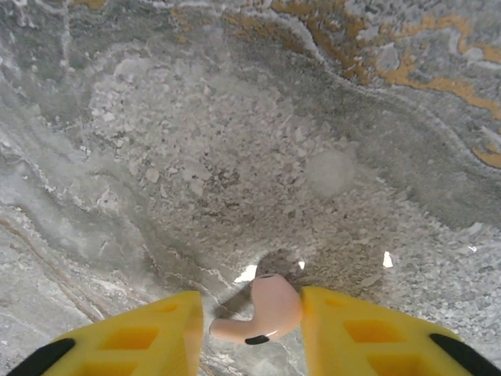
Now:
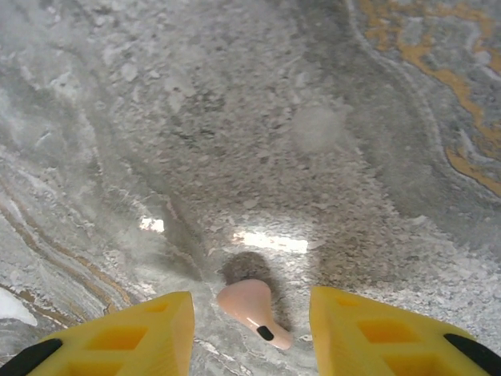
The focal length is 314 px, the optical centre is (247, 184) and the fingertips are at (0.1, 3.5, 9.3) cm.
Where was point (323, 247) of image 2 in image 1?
[381, 280]
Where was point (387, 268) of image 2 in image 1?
[461, 286]
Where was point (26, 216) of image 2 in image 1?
[106, 315]
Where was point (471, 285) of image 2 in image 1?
out of view
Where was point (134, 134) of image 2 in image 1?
[171, 224]
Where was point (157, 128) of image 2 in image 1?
[189, 214]
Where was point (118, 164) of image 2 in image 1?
[167, 253]
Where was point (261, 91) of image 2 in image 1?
[267, 155]
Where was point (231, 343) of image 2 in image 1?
out of view
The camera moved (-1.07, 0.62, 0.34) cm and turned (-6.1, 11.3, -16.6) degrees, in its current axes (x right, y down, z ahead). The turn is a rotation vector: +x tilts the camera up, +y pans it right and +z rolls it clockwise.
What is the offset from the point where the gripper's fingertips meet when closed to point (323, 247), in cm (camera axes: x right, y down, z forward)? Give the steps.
In image 1: (381, 280)
Lens distortion: small
Without the rotation = (381, 280) rotated by (6.1, -11.3, 16.6) degrees = (286, 264)
Disparity in x = 286 − 323 = -37 px
Pixels from centre = 286 − 247 = 39 px
Depth = (focal length × move right − pixels from centre × move ahead) / disparity = (314 × (-1.07) − 39 × 0.34) / (-37) = (-335.98 − 13.26) / (-37) = -349.24 / (-37) = 9.4 cm
Right of the camera = (x − centre x) × depth / focal length = (323 − 247) × 9.4 / 314 = 2.3 cm
Down from the camera = (y − centre y) × depth / focal length = (247 − 184) × 9.4 / 314 = 1.9 cm
From the fingertips = (right, down, depth) − fingertips = (2.3, 1.9, 9.4) − (0.1, 3.5, 9.3) = (2.2, -1.6, 0.1) cm
Between the fingers? maybe
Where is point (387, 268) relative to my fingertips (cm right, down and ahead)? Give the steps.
In image 1: (461, 286)
Lens distortion: small
Without the rotation = (461, 286) rotated by (6.1, -11.3, 16.6) degrees = (348, 284)
Disparity in x = 348 − 387 = -39 px
Pixels from centre = 348 − 247 = 101 px
Depth = (focal length × move right − pixels from centre × move ahead) / disparity = (314 × (-1.07) − 101 × 0.34) / (-39) = (-335.98 − 34.34) / (-39) = -370.32 / (-39) = 9.5 cm
Right of the camera = (x − centre x) × depth / focal length = (387 − 247) × 9.5 / 314 = 4.2 cm
Down from the camera = (y − centre y) × depth / focal length = (268 − 184) × 9.5 / 314 = 2.5 cm
From the fingertips = (right, down, depth) − fingertips = (4.2, 2.5, 9.5) − (0.1, 3.5, 9.3) = (4.1, -1.0, 0.2) cm
Between the fingers? maybe
